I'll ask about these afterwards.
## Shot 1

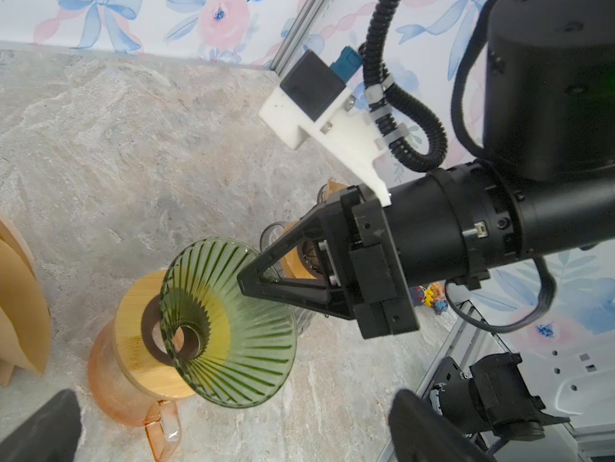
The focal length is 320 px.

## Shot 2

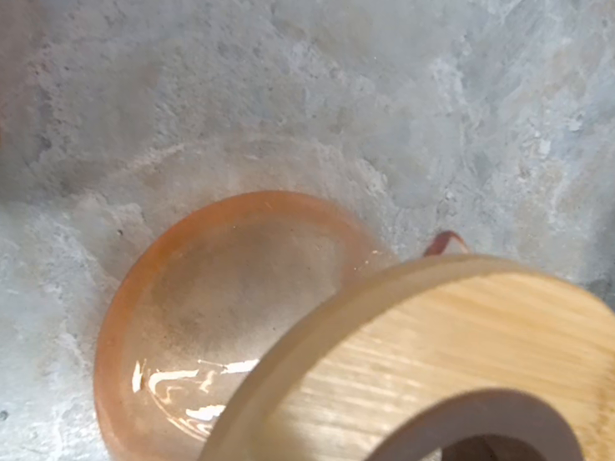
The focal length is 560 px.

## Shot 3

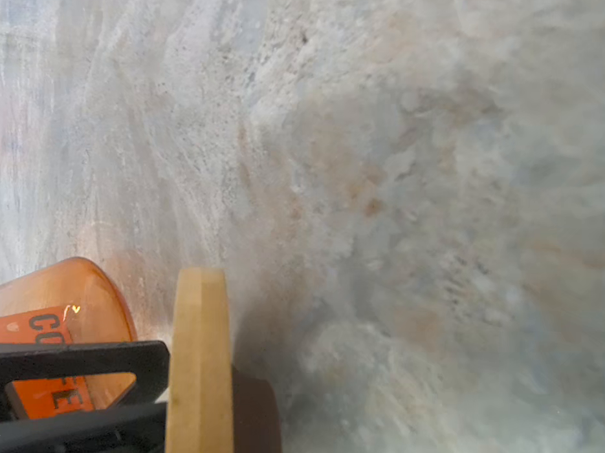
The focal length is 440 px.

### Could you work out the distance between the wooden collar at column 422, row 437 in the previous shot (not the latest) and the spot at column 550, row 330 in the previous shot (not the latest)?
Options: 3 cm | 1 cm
3 cm

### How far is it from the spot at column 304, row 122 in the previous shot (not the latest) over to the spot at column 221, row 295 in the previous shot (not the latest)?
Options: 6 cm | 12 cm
6 cm

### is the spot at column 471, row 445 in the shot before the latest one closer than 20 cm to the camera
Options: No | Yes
Yes

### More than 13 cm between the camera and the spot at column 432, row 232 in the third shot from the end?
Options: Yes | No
Yes

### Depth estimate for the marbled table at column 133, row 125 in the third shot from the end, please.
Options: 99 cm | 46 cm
46 cm

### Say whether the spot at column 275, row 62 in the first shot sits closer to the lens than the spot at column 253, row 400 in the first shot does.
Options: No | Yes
No

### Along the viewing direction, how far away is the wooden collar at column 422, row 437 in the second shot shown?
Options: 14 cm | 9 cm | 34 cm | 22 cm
9 cm

